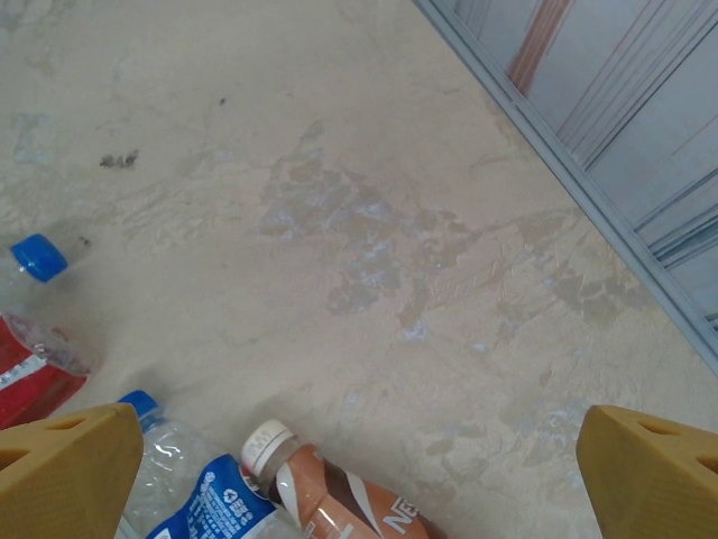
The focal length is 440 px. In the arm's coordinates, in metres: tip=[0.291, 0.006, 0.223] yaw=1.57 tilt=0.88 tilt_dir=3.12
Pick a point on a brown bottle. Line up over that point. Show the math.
Brown bottle: pixel (332, 504)
Spot straight below the gripper: (353, 448)
Gap right in the image ≈ -0.011 m
Gap up in the image ≈ -0.029 m
Image right, in the arm's axes = (cos(yaw), sin(yaw)) = (cos(1.57), sin(1.57)) = (0.001, 1.000)
Image up, in the arm's axes = (-sin(yaw), cos(yaw)) = (-1.000, 0.001)
Move = gap right × image right + gap up × image up = -0.011 × (0.001, 1.000) + (-0.029) × (-1.000, 0.001) = (0.029, -0.011) m
Goal = tip + move = (0.291, 0.006) + (0.029, -0.011) = (0.320, -0.005) m
Distance to move = √(0.029² + (-0.011)²) = 0.031 m
Already lined up (within 0.02 m)? 0.031 ≥ 0.02, so no
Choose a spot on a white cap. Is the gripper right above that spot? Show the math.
White cap: pixel (260, 446)
Spot straight below the gripper: (353, 448)
Gap right in the image ≈ -0.054 m
Gap up in the image ≈ 0.000 m
Image right, in the arm's axes = (cos(yaw), sin(yaw)) = (cos(1.57), sin(1.57)) = (0.001, 1.000)
Image up, in the arm's axes = (-sin(yaw), cos(yaw)) = (-1.000, 0.001)
Move = gap right × image right + gap up × image up = -0.054 × (0.001, 1.000) + 0.000 × (-1.000, 0.001) = (0.000, -0.054) m
Goal = tip + move = (0.291, 0.006) + (0.000, -0.054) = (0.291, -0.048) m
Distance to move = √(0.000² + (-0.054)²) = 0.054 m
Lined up (within 0.02 m)? 0.054 ≥ 0.02, so no
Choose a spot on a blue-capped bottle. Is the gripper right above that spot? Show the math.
Blue-capped bottle: pixel (193, 491)
Spot straight below the gripper: (353, 448)
Gap right in the image ≈ -0.088 m
Gap up in the image ≈ -0.024 m
Image right, in the arm's axes = (cos(yaw), sin(yaw)) = (cos(1.57), sin(1.57)) = (0.001, 1.000)
Image up, in the arm's axes = (-sin(yaw), cos(yaw)) = (-1.000, 0.001)
Move = gap right × image right + gap up × image up = -0.088 × (0.001, 1.000) + (-0.024) × (-1.000, 0.001) = (0.024, -0.088) m
Goal = tip + move = (0.291, 0.006) + (0.024, -0.088) = (0.315, -0.082) m
Distance to move = √(0.024² + (-0.088)²) = 0.091 m
Lined up (within 0.02 m)? 0.091 ≥ 0.02, so no
